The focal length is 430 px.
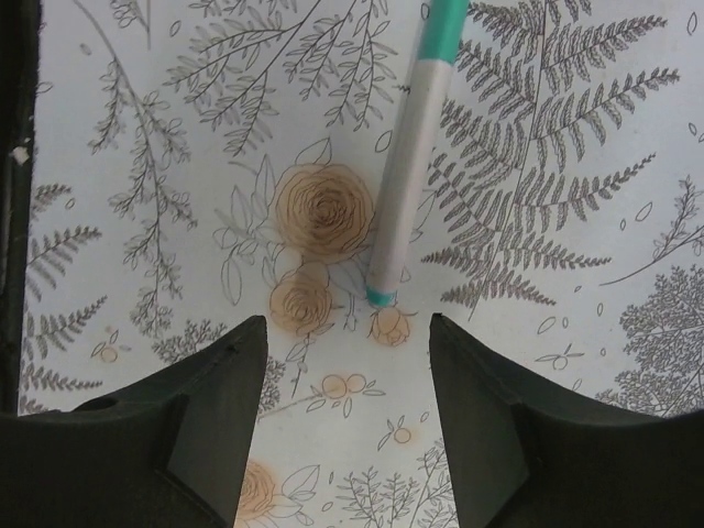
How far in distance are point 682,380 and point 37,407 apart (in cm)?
30.0

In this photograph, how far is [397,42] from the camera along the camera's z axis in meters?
0.15

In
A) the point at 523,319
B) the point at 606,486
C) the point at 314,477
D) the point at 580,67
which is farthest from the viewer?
the point at 314,477

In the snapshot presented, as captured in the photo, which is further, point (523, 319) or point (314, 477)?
point (314, 477)

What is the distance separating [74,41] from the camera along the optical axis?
153 mm

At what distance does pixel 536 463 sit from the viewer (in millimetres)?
62

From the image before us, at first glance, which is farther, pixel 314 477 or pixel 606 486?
pixel 314 477

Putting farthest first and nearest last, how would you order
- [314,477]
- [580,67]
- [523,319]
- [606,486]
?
[314,477] → [523,319] → [580,67] → [606,486]

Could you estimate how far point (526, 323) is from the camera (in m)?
0.19

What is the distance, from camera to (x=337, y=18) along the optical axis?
151 millimetres

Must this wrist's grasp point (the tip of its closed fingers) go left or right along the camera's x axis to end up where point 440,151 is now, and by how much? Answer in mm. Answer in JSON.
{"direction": "right", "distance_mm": 35}

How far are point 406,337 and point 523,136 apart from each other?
0.307 feet

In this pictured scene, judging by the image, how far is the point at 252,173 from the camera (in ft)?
0.55

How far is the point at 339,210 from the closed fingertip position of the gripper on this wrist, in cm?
4.8

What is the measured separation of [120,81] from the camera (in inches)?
6.18

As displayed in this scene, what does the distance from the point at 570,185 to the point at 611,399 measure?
0.10m

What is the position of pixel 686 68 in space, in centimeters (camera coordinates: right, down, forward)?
(12.2, -7.3, 15.6)

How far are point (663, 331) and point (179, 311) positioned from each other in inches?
8.34

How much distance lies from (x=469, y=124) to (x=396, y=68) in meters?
0.03

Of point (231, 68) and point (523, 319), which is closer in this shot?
point (231, 68)

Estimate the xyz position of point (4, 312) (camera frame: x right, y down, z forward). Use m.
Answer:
(-0.152, 0.019, 0.187)

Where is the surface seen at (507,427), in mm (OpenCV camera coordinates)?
(26, 27, 73)

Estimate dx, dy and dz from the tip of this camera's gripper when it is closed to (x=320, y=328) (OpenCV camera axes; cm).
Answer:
(-1.2, 0.7, 3.9)

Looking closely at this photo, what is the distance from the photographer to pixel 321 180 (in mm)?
168

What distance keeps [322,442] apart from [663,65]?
20.9cm

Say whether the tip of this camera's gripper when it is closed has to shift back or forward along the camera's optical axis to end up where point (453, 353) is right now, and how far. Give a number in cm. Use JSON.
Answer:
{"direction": "back", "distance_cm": 3.7}

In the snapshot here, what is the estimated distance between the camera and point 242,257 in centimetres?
17.8
